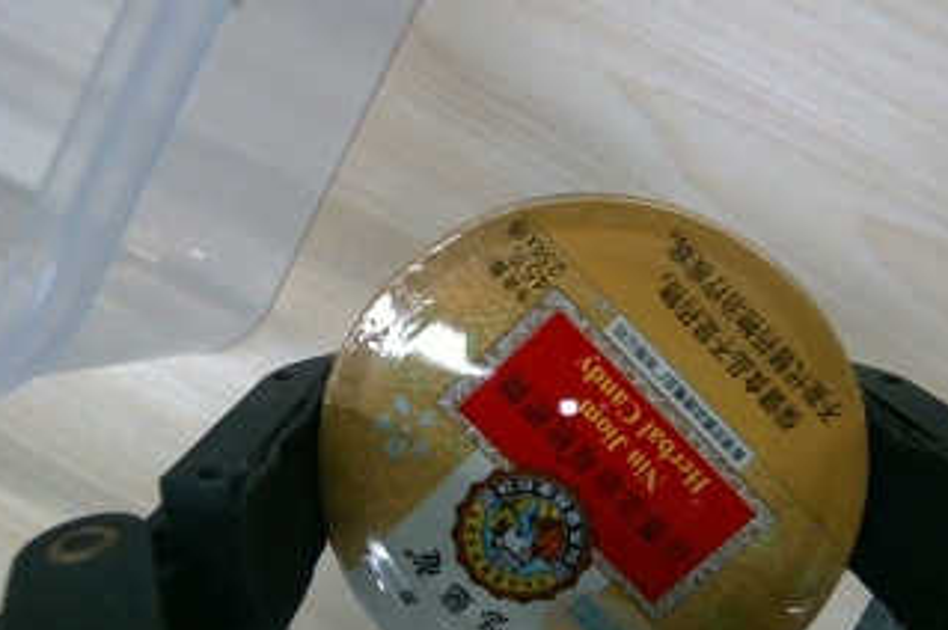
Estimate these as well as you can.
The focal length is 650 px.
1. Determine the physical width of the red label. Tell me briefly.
Somewhere near 14 mm.
